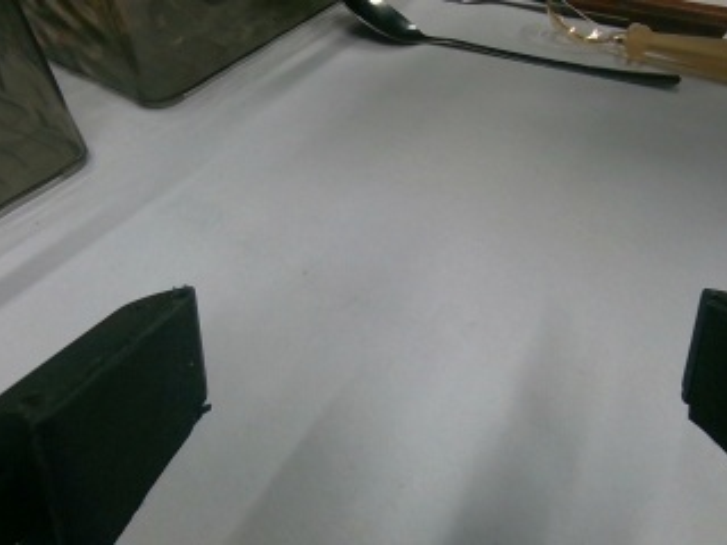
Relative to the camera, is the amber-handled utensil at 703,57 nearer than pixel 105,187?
No
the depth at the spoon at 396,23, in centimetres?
24.8cm
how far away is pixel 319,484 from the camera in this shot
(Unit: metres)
0.121m
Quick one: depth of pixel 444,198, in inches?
7.3in
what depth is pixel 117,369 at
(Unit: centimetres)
6.7cm
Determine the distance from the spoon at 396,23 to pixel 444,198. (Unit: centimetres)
11.7cm
